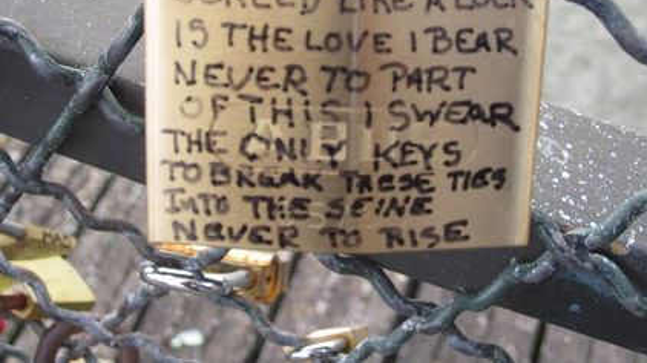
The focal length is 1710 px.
- The point at (x=356, y=187) is how far from the padlock body @ (x=342, y=94)?
- 13 millimeters.
- How much depth separates the point at (x=356, y=187) from the point at (x=94, y=13)?
- 65 millimeters.
- Estimate the camera's range to the padlock body @ (x=342, y=94).
- 218 millimeters.
- Tell me the distance between the point at (x=341, y=207) and the point at (x=276, y=189).
- 9 millimeters.
- So how far away from us is the point at (x=276, y=189) in this picture?
- 224 millimeters.
